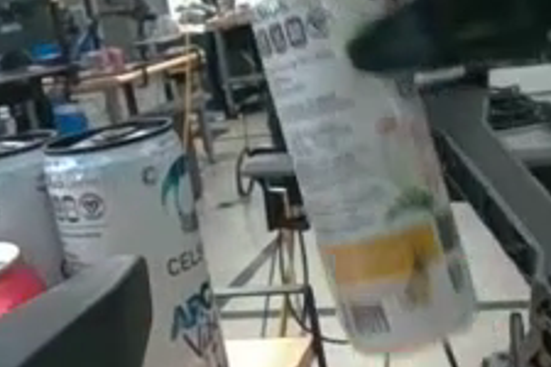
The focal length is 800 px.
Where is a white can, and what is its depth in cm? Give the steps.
Position in the image: (363, 160)
Edges: (298, 175), (430, 137)
Apparent size = √((430 − 298)² + (175 − 137)²) = 137 px
Real size ≈ 5.4 cm
Distance from the camera = focal length × real size / apparent size = 800 × 5.4 / 137 = 31.5 cm
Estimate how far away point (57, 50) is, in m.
4.05
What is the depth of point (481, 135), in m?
0.60
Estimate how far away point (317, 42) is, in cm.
30.0
